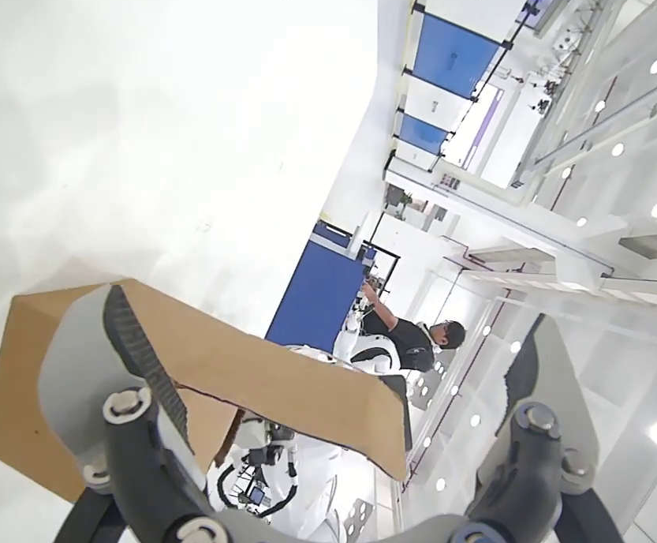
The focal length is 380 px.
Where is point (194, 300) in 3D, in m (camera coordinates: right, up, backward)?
(-0.120, -0.026, -0.338)

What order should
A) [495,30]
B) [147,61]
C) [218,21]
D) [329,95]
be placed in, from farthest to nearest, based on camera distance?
[495,30]
[329,95]
[218,21]
[147,61]

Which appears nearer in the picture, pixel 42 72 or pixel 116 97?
pixel 42 72

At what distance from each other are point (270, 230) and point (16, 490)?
33.4 cm

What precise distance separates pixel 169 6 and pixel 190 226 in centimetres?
13.7

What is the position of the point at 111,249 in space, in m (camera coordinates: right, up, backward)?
(-0.118, 0.012, -0.205)

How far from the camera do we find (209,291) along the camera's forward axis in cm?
36.4

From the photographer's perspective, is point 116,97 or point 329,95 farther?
point 329,95

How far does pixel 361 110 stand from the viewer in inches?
25.60

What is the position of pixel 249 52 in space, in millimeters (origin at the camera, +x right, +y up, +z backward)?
(-51, 141, -251)

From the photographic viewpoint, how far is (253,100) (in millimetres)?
286

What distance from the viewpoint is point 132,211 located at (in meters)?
0.208

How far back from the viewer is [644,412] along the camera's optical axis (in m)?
6.960

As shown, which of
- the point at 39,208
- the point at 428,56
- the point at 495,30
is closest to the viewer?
the point at 39,208

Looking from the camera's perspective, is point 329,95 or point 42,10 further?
point 329,95

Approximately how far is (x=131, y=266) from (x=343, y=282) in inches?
39.74

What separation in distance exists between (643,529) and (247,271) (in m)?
9.254

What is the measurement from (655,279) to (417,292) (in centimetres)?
464.8

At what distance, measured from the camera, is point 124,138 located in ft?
0.593

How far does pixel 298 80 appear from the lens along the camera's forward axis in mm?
347

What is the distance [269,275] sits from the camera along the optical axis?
21.32 inches

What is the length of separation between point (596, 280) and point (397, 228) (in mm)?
4260

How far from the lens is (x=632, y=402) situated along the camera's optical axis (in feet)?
23.515
